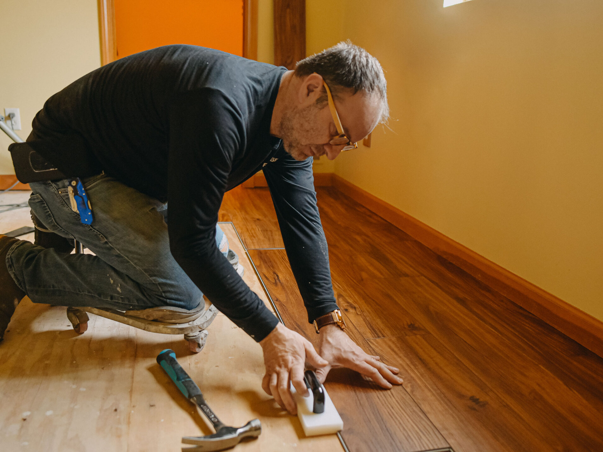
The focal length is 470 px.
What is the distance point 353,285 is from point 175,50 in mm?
1108

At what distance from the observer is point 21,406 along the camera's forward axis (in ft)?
3.41

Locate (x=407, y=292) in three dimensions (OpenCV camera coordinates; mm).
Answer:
(405, 254, 1790)

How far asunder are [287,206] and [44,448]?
78cm

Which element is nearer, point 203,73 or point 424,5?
point 203,73

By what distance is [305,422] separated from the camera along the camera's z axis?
0.99 metres

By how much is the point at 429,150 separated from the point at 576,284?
3.38 feet

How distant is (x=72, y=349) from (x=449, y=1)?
2108 mm

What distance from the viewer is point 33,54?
3106 millimetres

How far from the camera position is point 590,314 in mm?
1455

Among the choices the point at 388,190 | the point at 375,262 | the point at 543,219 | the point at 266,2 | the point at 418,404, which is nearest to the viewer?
the point at 418,404

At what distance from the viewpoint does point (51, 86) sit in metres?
3.17

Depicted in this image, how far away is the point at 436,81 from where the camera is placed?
7.40ft

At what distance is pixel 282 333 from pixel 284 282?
794 mm

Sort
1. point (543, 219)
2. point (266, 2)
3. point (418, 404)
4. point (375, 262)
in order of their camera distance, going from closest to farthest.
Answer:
point (418, 404), point (543, 219), point (375, 262), point (266, 2)

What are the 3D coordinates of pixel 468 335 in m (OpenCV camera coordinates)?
(0.53, 0.35, 1.48)

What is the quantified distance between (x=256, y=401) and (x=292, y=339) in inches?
8.1

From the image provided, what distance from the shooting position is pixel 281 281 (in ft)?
5.98

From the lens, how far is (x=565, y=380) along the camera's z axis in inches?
49.8

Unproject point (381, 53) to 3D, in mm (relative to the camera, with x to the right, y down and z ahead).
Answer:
(492, -1068, 2889)

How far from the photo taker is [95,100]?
45.7 inches

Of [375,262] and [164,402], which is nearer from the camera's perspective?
[164,402]

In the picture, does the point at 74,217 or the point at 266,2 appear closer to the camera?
the point at 74,217
